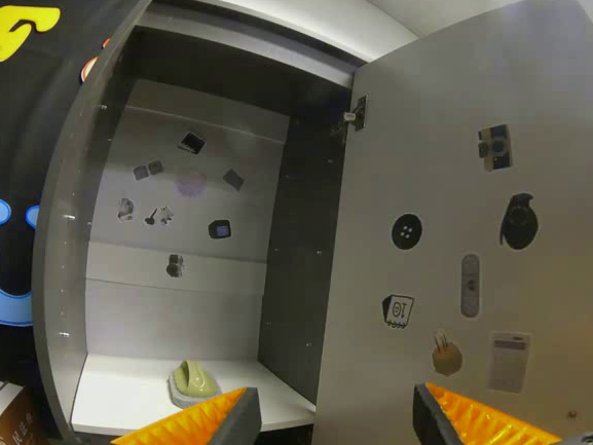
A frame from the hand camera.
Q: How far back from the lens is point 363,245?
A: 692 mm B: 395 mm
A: B
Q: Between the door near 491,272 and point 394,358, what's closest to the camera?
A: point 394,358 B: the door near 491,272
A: B
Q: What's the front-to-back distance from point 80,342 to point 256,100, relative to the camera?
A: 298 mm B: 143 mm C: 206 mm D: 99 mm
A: C
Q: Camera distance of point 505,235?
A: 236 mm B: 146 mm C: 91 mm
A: A
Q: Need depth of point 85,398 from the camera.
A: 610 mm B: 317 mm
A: B
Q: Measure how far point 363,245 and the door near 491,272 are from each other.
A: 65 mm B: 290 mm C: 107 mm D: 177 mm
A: D
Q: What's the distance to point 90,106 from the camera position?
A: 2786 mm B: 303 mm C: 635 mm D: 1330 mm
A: B
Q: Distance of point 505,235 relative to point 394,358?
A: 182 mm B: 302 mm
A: A
